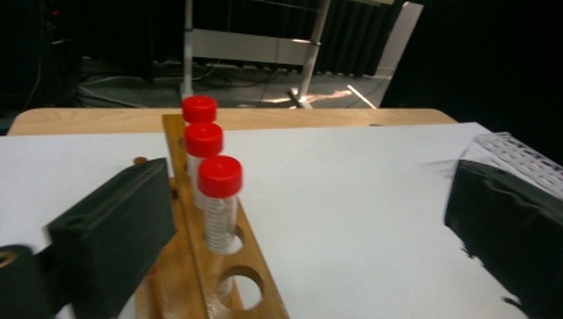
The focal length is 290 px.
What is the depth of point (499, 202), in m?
0.067
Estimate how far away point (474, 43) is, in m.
1.203
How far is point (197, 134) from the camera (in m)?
0.149
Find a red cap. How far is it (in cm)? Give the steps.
Location: (219, 181)
Edge pixels: (198, 176), (241, 176)
Span in pixels = 241 − 198 = 43 px
True span ≈ 1.9 cm
Depth = focal length × true span / span in pixels = 290 × 1.9 / 43 = 12.8 cm
